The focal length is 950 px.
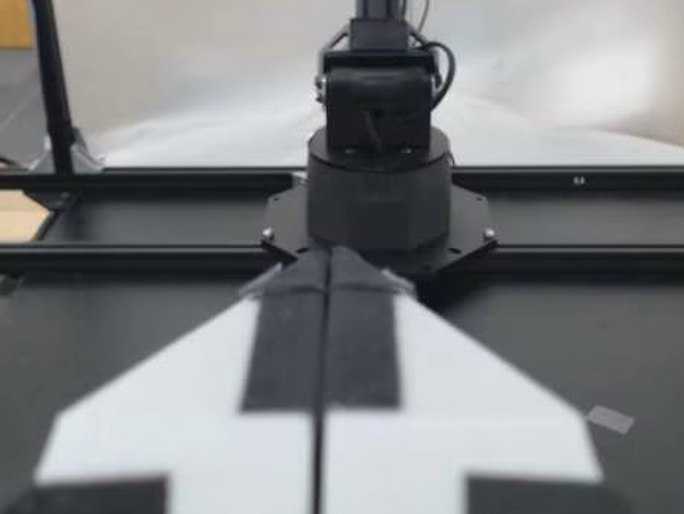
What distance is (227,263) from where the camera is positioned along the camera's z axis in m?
0.83

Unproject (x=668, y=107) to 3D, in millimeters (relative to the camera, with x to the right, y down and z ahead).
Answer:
(363, -166, 1065)

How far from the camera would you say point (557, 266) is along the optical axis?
81.9 cm

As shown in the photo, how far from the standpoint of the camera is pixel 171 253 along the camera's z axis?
0.83 m

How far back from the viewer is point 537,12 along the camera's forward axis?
1026 millimetres

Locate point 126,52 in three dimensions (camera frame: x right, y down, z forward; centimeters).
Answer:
(-22.9, -21.7, 100.6)

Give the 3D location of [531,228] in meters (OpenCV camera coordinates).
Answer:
(0.180, -0.027, 0.901)

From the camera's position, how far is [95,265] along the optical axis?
0.83 metres

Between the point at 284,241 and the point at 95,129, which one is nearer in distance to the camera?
the point at 284,241

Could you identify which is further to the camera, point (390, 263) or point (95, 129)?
point (95, 129)

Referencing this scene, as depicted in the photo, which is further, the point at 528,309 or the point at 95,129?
the point at 95,129

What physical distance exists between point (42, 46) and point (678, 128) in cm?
69.0

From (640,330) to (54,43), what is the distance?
0.61 meters

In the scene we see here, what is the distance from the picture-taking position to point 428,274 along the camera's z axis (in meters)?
0.76

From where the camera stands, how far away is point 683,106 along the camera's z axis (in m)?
1.06

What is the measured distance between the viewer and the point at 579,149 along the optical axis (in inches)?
41.58

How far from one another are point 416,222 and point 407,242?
0.74 inches

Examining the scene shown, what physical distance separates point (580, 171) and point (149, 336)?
19.04 inches

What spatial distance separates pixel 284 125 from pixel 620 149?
0.37m

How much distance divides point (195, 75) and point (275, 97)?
0.09 metres

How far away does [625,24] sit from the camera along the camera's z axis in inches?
40.42
